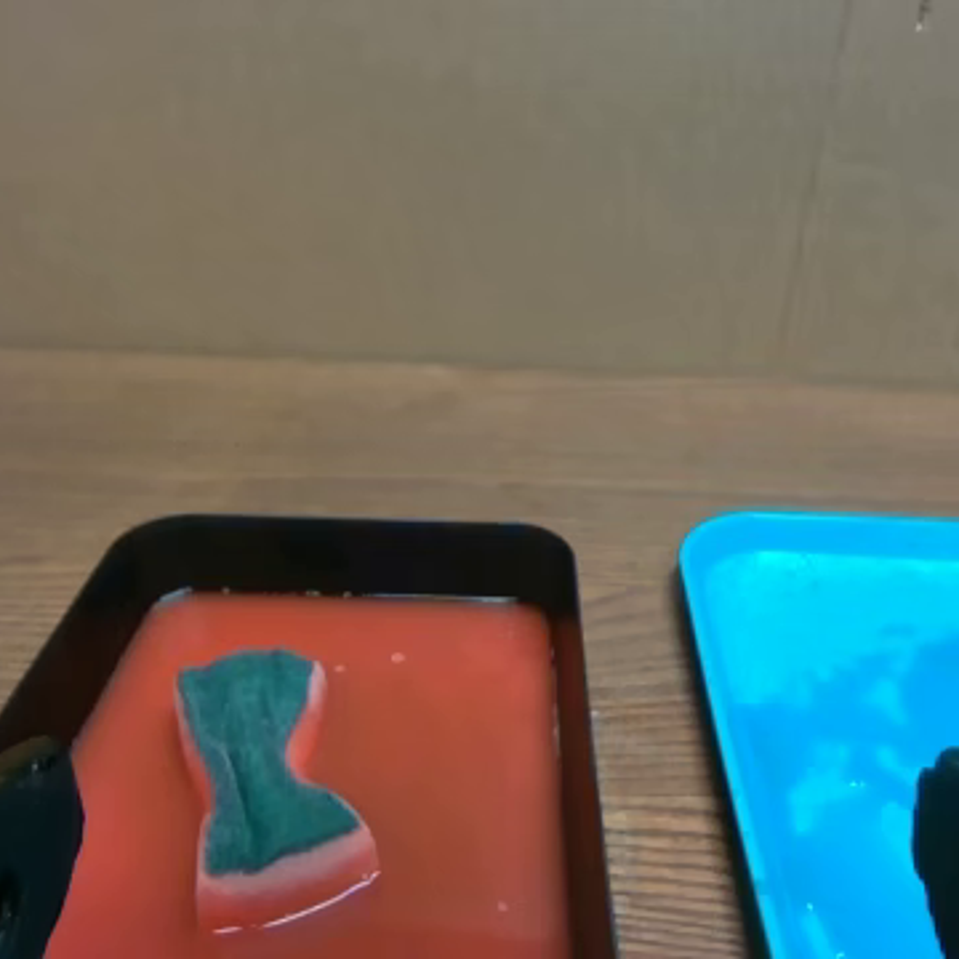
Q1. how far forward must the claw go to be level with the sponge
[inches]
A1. ~3.9 inches

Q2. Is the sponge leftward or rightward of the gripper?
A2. left

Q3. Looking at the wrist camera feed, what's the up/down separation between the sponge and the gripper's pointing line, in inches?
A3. down 5.0 inches

